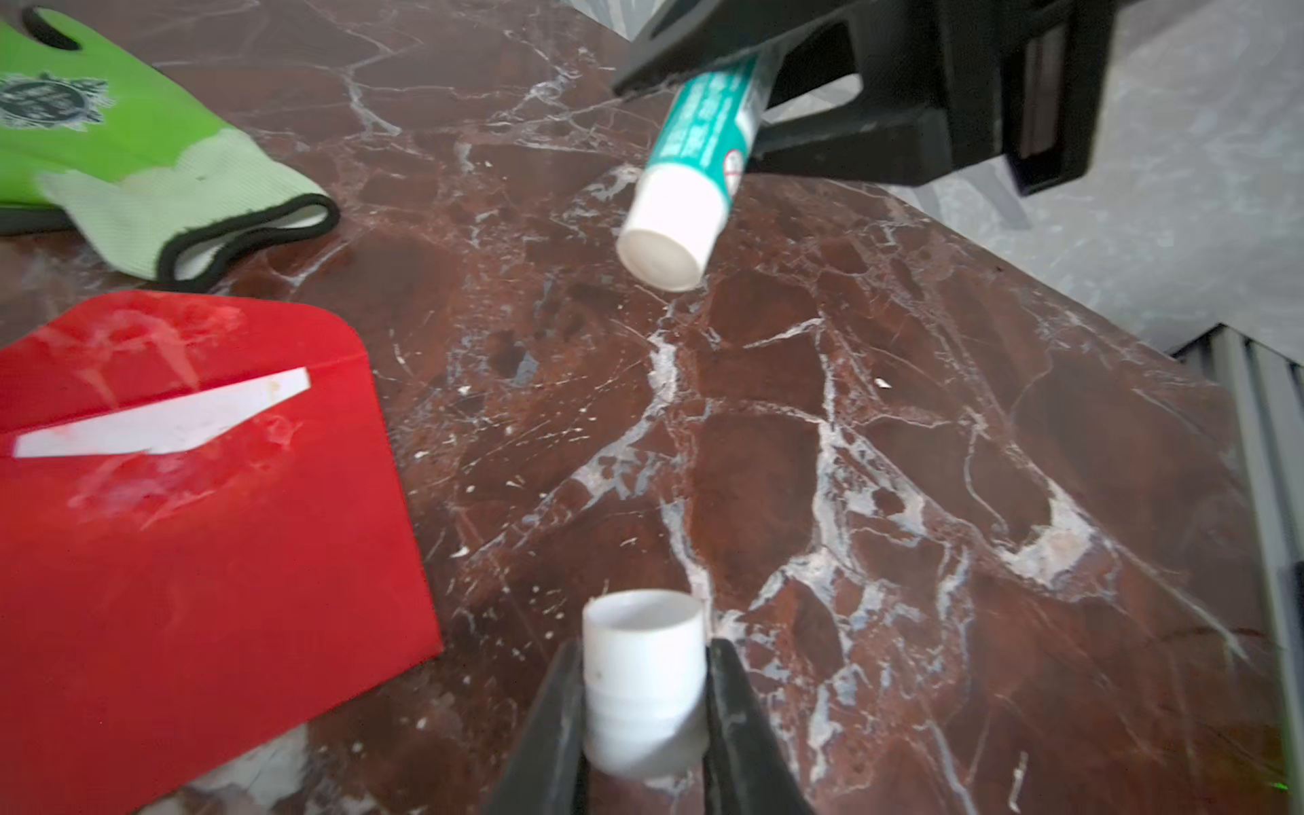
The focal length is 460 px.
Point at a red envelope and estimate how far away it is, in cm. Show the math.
Location: (198, 507)
Opposite edges: (221, 297), (221, 764)
Span in the image = 764 − 297 = 467 px
Actual span ≈ 12.4 cm
Distance from the camera = focal length × actual span ÷ span in the image = 460 × 12.4 ÷ 467 = 12.2 cm
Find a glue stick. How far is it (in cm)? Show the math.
Location: (694, 134)
Opposite edges: (653, 148), (740, 179)
Span in the image = √((740 − 653)² + (179 − 148)²) = 92 px
Actual span ≈ 2.2 cm
Distance from the camera = focal length × actual span ÷ span in the image = 460 × 2.2 ÷ 92 = 11.0 cm
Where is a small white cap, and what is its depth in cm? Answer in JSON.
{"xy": [643, 670], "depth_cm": 6.7}
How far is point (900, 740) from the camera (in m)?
0.142
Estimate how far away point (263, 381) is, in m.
0.160
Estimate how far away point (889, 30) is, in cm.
9.5
